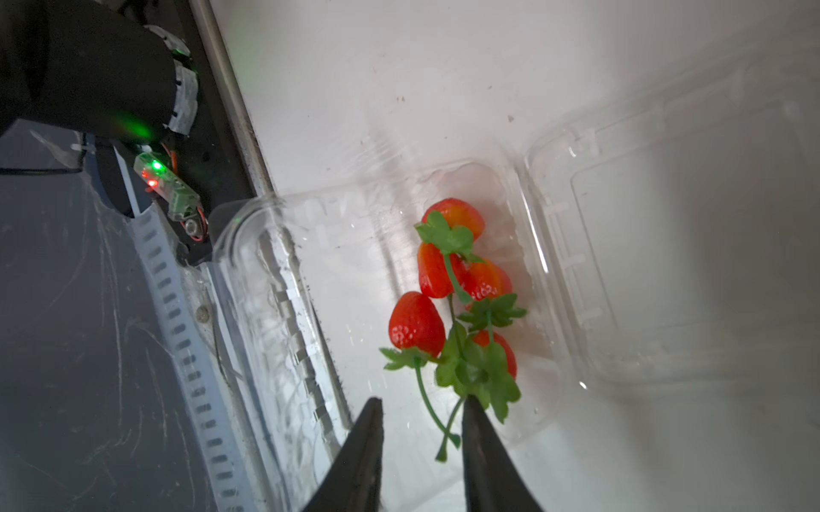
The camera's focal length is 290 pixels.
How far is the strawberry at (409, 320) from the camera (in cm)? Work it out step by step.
Real size ≈ 2.3 cm
Edge pixels: (390, 316), (444, 329)
Size in pixels = √((444 - 390)² + (329 - 316)²) = 56 px
Distance from the camera = focal length × real size / size in pixels = 290 × 2.3 / 56 = 11.9 cm
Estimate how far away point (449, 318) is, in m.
0.136
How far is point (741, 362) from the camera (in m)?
0.106
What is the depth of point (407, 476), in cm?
15.4
